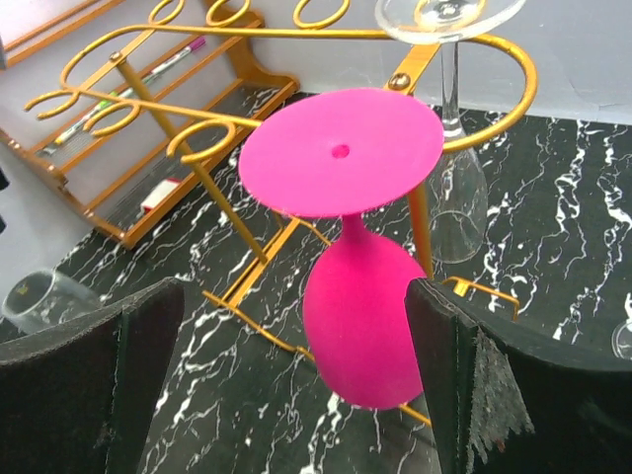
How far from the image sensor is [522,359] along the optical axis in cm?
7.2

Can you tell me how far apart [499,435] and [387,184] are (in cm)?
7.5

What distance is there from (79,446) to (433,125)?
135mm

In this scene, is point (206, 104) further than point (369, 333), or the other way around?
point (206, 104)

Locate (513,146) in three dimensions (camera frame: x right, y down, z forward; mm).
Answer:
(294, -140, 575)

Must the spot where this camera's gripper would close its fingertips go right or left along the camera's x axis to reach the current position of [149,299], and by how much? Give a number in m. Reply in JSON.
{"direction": "left", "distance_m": 0.042}

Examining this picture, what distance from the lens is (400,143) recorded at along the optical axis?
13.5 centimetres

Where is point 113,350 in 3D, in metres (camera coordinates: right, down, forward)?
(-0.049, 0.027, 0.093)

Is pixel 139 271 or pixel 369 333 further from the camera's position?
pixel 139 271

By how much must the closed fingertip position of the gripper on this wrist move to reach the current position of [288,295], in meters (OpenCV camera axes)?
(-0.029, 0.056, 0.368)

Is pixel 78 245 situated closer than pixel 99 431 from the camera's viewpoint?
No

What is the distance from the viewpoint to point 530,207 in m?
0.50

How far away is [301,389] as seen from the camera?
436 millimetres

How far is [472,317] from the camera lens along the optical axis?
0.10m

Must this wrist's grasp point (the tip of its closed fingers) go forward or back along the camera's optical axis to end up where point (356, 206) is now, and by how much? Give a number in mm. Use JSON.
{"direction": "back", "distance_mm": 28}

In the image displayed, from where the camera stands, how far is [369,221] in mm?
559

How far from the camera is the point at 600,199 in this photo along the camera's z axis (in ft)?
1.58

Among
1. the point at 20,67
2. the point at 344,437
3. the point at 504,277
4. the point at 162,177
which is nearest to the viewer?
the point at 344,437

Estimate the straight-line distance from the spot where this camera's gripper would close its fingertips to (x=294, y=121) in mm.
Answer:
64

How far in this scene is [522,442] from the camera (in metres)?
0.07

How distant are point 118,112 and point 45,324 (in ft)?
1.47

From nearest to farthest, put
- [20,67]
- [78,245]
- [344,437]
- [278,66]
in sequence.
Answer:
[344,437] → [20,67] → [78,245] → [278,66]

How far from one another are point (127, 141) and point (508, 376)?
813 millimetres

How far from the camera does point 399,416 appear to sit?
0.39 metres

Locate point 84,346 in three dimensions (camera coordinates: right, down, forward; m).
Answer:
(-0.049, 0.022, 0.082)

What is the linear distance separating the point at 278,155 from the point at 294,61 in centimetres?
74.9

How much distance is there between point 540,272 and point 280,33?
0.39 metres
